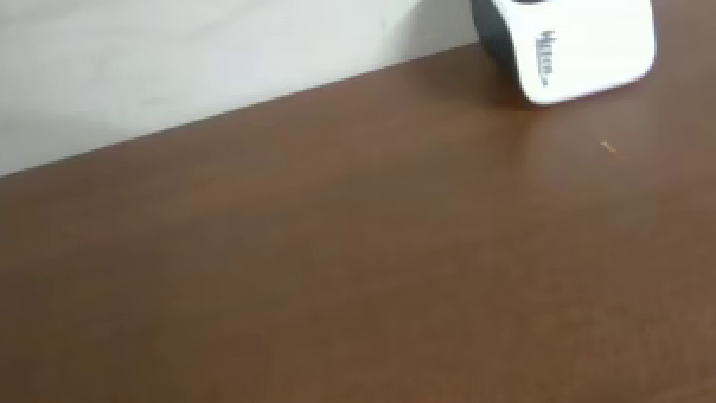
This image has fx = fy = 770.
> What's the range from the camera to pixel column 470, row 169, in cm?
I'd say 47.9 centimeters.
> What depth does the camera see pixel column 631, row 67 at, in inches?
20.4 inches from the camera.
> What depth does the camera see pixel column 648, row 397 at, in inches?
I'd estimate 12.3 inches.
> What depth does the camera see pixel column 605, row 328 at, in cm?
Pixel column 605, row 328 sits about 34.7 centimeters away.
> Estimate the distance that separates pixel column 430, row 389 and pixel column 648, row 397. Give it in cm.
roughly 8.5 centimeters
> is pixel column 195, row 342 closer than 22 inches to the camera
yes
